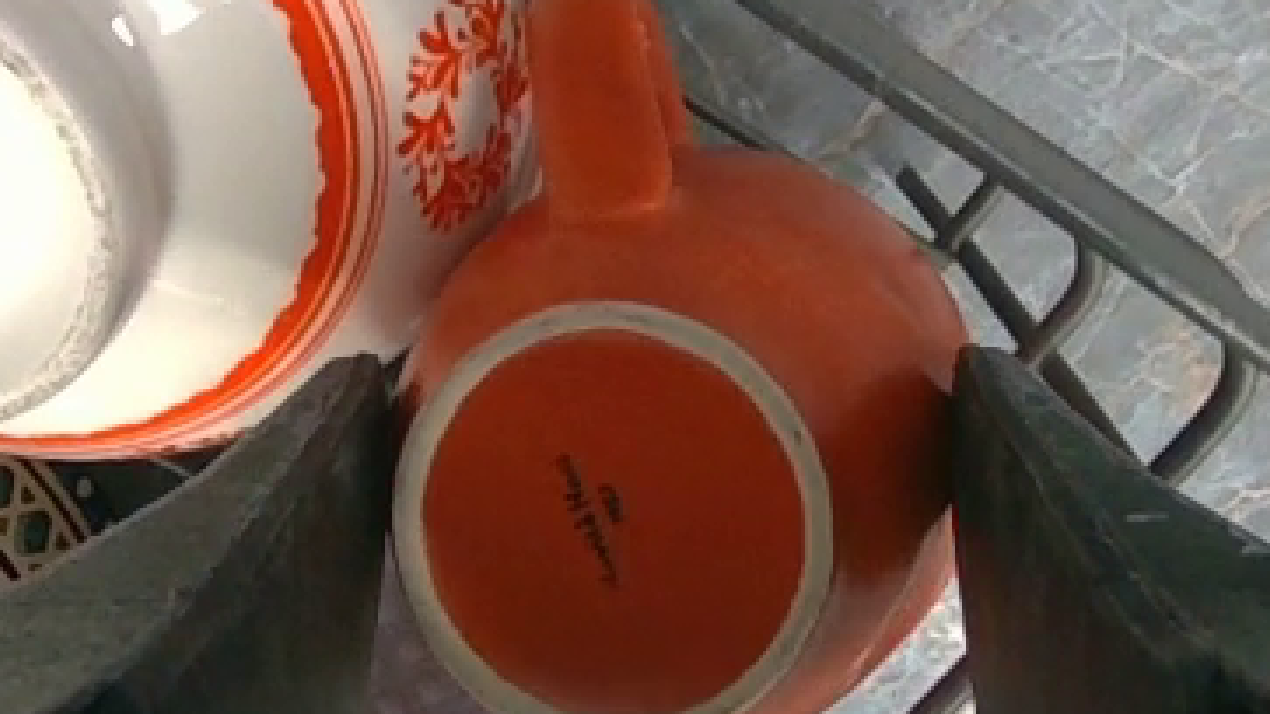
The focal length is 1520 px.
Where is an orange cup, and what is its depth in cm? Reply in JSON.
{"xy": [676, 369], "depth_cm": 12.3}
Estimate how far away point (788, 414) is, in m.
0.123
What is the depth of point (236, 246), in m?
0.143
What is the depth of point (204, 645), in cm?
8.0
